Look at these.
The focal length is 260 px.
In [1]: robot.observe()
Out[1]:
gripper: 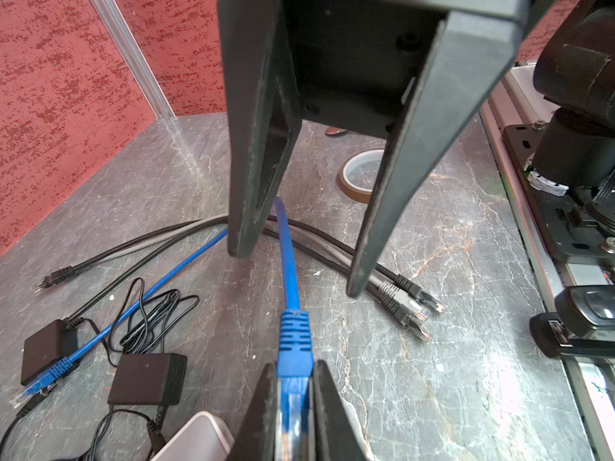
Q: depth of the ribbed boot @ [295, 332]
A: 95 mm
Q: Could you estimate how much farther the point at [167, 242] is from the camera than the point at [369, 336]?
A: 113 mm
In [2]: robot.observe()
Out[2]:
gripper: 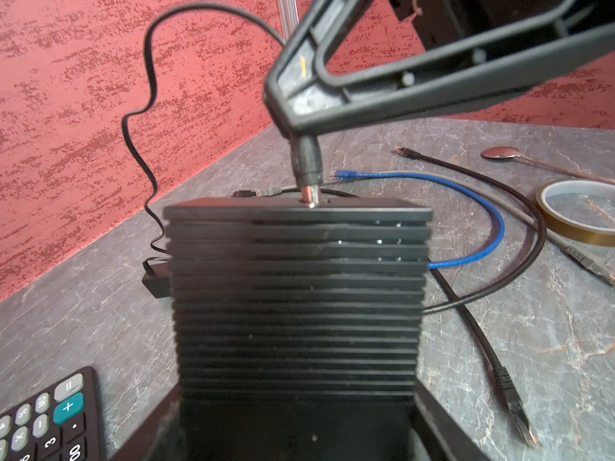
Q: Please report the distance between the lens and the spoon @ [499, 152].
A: 398 mm
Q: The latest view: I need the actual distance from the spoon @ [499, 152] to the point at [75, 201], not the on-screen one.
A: 686 mm
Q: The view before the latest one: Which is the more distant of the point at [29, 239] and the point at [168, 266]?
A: The point at [29, 239]
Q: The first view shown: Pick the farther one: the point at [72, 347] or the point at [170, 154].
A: The point at [170, 154]
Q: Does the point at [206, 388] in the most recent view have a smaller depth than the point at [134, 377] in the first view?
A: Yes
